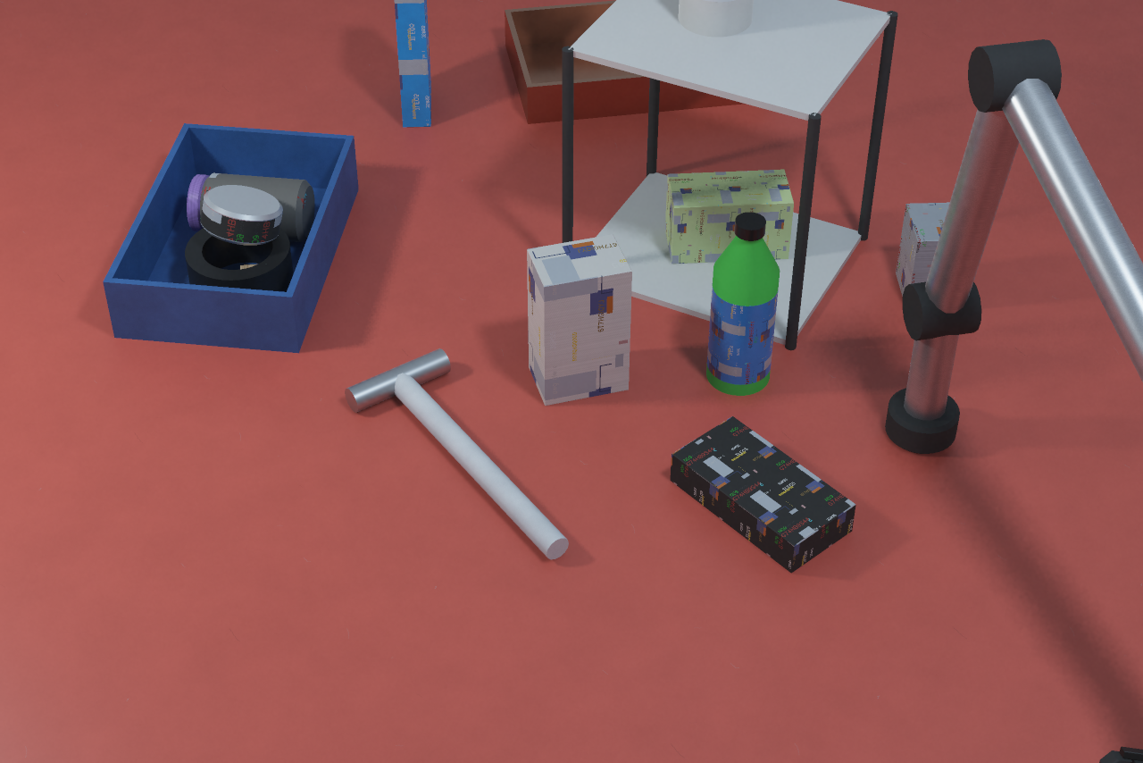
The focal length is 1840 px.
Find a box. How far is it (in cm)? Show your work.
Position in the image: (763, 493)
Edge pixels: (693, 440), (831, 544)
Apparent span = √((831 - 693)² + (544 - 440)²) = 173 px
Actual span ≈ 16.9 cm
Distance from the camera = focal length × actual span / apparent span = 1840 × 16.9 / 173 = 179.7 cm
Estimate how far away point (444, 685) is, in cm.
159.9
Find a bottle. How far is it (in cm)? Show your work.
Position in the image: (743, 311)
Edge pixels: (710, 301), (776, 306)
Apparent span = √((776 - 710)² + (306 - 301)²) = 66 px
Actual span ≈ 6.5 cm
Distance from the camera = focal length × actual span / apparent span = 1840 × 6.5 / 66 = 181.2 cm
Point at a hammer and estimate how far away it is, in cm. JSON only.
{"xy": [456, 442], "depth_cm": 179.7}
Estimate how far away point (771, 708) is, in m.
1.581
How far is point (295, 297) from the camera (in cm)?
190.0
